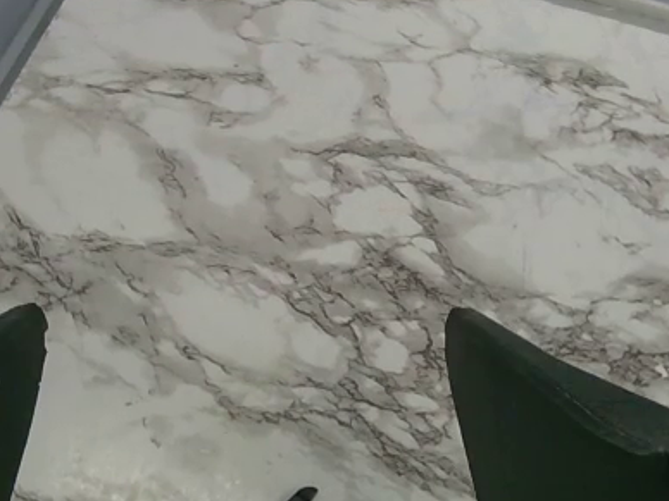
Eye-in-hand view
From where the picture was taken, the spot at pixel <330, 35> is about 20 inches away.
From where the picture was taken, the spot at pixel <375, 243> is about 17 inches away.
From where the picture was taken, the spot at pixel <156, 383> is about 15 inches away.
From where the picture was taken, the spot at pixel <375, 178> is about 18 inches away.
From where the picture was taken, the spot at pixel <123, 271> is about 16 inches away.
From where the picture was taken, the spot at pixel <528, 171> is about 19 inches away.
